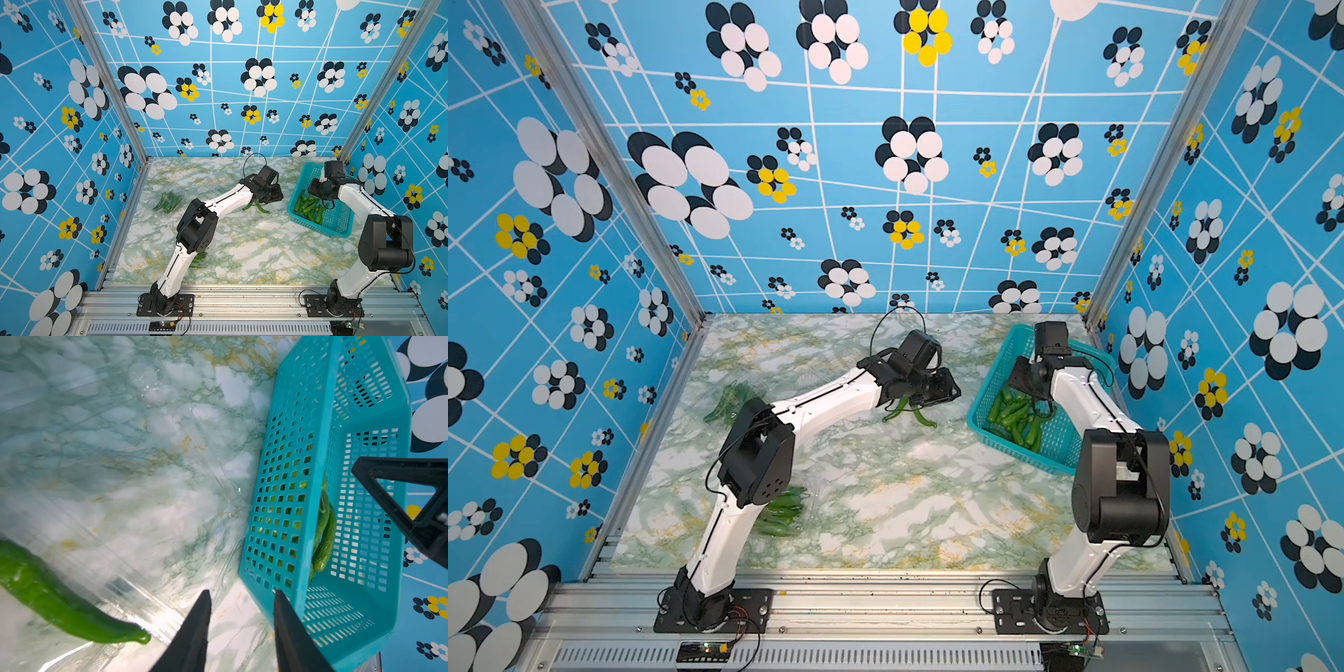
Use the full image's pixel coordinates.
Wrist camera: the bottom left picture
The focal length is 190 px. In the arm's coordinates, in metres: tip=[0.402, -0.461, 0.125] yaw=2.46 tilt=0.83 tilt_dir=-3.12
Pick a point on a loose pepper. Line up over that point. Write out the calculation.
Loose pepper: pixel (48, 595)
Going straight down, the gripper lands at: (168, 556)
Gap right in the image ≈ -0.076 m
Gap up in the image ≈ -0.005 m
Image right, in the arm's axes = (cos(yaw), sin(yaw)) = (cos(2.46), sin(2.46)) = (-0.777, 0.630)
Image up, in the arm's axes = (-sin(yaw), cos(yaw)) = (-0.630, -0.777)
Move = gap right * image right + gap up * image up = -0.076 * (-0.777, 0.630) + (-0.005) * (-0.630, -0.777) = (0.062, -0.044) m
Target = tip + move = (0.402, -0.461) + (0.062, -0.044) = (0.464, -0.505) m
Distance to move = sqrt(0.062^2 + (-0.044)^2) = 0.076 m
Lined up already (within 0.02 m)? 0.076 >= 0.02, so no
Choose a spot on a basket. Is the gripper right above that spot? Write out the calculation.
Basket: pixel (286, 498)
Going straight down, the gripper lands at: (168, 556)
Gap right in the image ≈ 0.078 m
Gap up in the image ≈ 0.049 m
Image right, in the arm's axes = (cos(yaw), sin(yaw)) = (cos(2.46), sin(2.46)) = (-0.777, 0.630)
Image up, in the arm's axes = (-sin(yaw), cos(yaw)) = (-0.630, -0.777)
Move = gap right * image right + gap up * image up = 0.078 * (-0.777, 0.630) + 0.049 * (-0.630, -0.777) = (-0.091, 0.011) m
Target = tip + move = (0.402, -0.461) + (-0.091, 0.011) = (0.311, -0.450) m
Distance to move = sqrt((-0.091)^2 + 0.011^2) = 0.092 m
Lined up (within 0.02 m)? 0.092 >= 0.02, so no
